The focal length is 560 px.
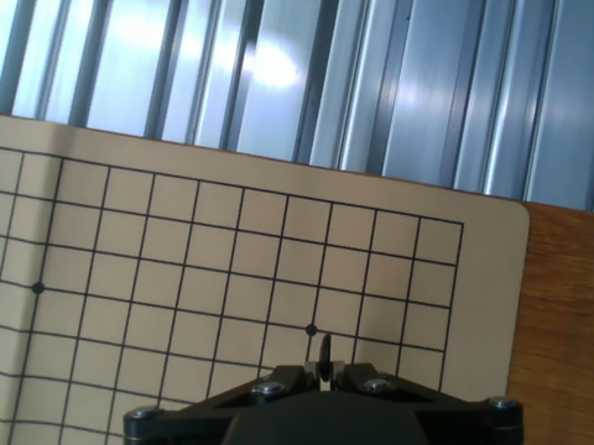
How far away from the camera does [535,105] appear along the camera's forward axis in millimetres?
301

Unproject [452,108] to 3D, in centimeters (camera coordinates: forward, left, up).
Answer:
(30.2, -8.5, 6.3)

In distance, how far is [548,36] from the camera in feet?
0.99

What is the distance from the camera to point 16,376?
0.30 metres

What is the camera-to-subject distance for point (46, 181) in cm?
30.2

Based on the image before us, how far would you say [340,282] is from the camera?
0.29 metres

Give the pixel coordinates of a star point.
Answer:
(309,328)

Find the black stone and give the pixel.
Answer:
[326, 352]

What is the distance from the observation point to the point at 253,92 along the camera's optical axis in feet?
1.01

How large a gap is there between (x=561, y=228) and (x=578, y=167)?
0.04 m

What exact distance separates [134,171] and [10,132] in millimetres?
67

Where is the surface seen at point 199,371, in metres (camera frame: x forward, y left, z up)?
(0.294, 0.050, -0.077)

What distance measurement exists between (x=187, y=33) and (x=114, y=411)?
0.20 m

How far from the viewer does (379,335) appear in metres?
0.29

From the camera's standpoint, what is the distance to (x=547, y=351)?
29.2cm

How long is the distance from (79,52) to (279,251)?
0.499 feet
